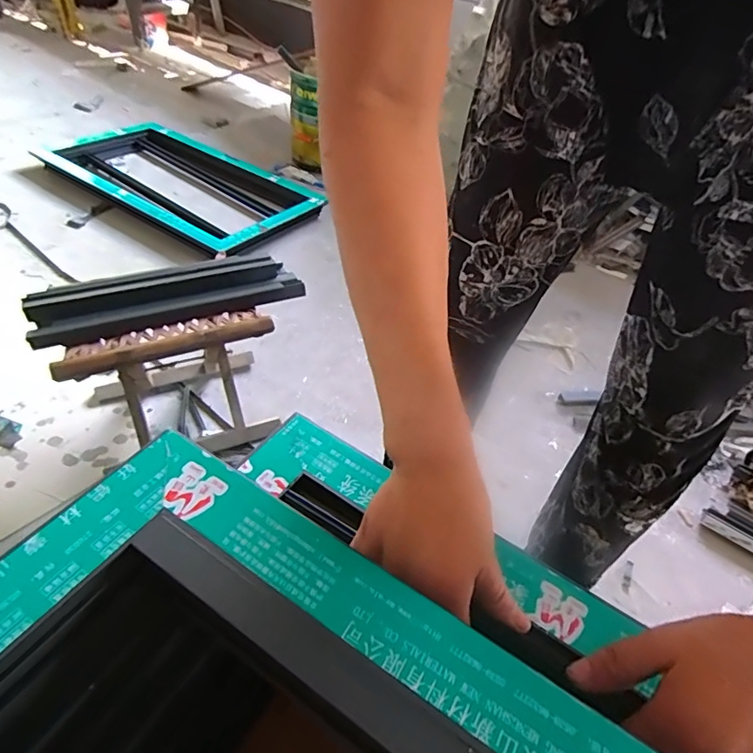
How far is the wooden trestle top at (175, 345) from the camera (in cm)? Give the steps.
Endpoints: (50, 371), (269, 316)
Real size ≈ 35.3 cm
Apparent size = √((269 − 50)² + (371 − 316)²) = 226 px
Focal length ≈ 490 px
Depth = focal length × real size ÷ apparent size = 490 × 35.3 ÷ 226 = 76.5 cm
